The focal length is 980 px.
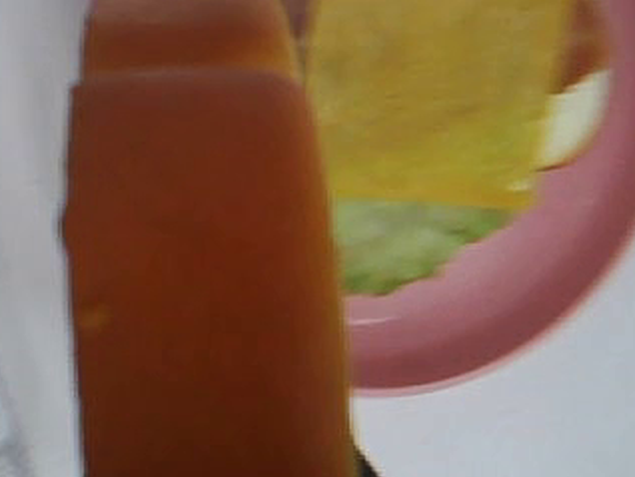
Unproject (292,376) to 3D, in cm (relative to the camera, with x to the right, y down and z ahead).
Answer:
(-0.2, 0.9, 6.6)

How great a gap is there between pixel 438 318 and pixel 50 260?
137mm

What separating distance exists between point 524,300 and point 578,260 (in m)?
0.023

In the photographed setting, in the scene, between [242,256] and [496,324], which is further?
[496,324]

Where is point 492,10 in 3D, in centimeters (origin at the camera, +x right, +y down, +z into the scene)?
(5.6, -7.4, 32.9)

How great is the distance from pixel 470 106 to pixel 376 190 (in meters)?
0.042

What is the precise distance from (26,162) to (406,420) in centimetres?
16.4

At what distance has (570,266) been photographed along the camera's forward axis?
360 mm

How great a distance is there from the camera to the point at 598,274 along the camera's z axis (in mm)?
353

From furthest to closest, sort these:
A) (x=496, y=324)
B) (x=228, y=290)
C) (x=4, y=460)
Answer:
(x=496, y=324)
(x=4, y=460)
(x=228, y=290)

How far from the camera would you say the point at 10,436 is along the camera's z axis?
0.323m

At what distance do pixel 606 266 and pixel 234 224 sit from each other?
30.6 centimetres

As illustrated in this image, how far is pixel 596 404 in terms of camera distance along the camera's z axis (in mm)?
388

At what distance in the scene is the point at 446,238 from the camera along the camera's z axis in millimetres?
338

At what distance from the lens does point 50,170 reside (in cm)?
32.6

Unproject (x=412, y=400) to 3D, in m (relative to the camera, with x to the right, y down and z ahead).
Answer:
(0.034, 0.059, 0.365)

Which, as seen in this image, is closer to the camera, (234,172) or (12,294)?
(234,172)

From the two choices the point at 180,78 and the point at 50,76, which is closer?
the point at 180,78

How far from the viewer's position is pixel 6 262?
0.323 metres

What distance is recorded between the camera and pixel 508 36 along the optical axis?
332 millimetres

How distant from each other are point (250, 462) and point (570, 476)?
343 millimetres

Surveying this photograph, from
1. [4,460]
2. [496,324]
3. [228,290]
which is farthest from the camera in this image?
[496,324]

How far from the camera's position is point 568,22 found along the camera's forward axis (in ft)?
1.120
